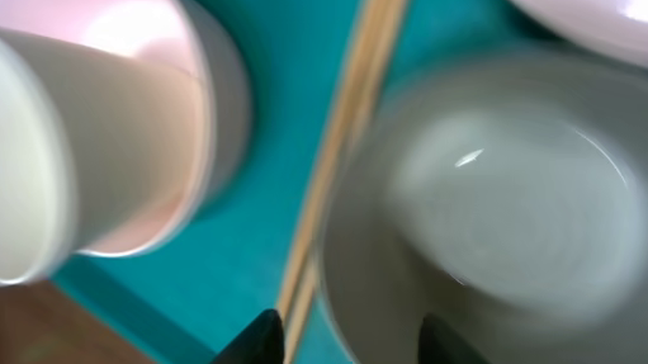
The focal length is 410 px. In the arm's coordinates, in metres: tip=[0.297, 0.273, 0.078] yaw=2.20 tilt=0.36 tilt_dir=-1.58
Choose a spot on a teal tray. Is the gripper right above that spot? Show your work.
Teal tray: at (179, 297)
Going straight down, the gripper lands at: (399, 239)
Gap right in the picture: about -0.120 m
Gap up in the picture: about -0.053 m
Picture right, in the arm's axes = (cos(yaw), sin(yaw)) = (cos(2.20), sin(2.20)) = (-0.589, 0.808)
Picture up, in the arm's axes = (-sin(yaw), cos(yaw)) = (-0.808, -0.589)
Move = gap right * picture right + gap up * picture up = -0.120 * (-0.589, 0.808) + (-0.053) * (-0.808, -0.589) = (0.114, -0.066) m
New position = tip + move = (0.297, 0.273) + (0.114, -0.066) = (0.411, 0.207) m
Length of the move = sqrt(0.114^2 + (-0.066)^2) = 0.132 m
Lined up (within 0.02 m)? 0.132 >= 0.02, so no
